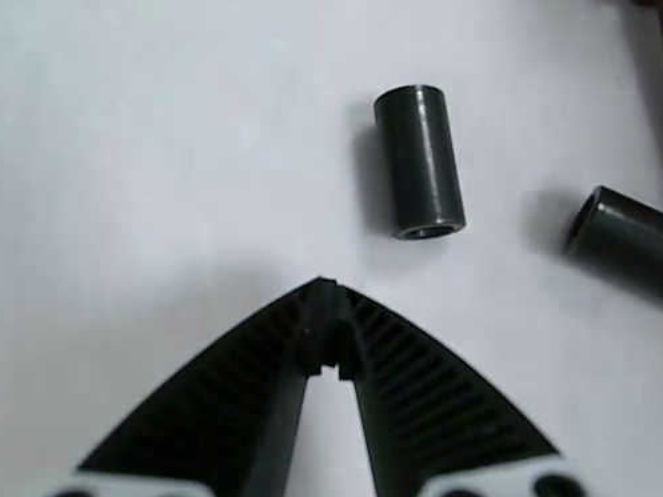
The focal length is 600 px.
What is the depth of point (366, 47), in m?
0.175
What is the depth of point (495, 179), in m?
0.161
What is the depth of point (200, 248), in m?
0.161
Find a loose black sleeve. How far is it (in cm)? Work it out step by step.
Location: (420, 163)
Edges: (406, 85), (431, 238)
Apparent size = √((431 - 406)² + (238 - 85)²) = 155 px
Physical size ≈ 4.0 cm
Depth = focal length · physical size / apparent size = 600 · 4.0 / 155 = 15.5 cm
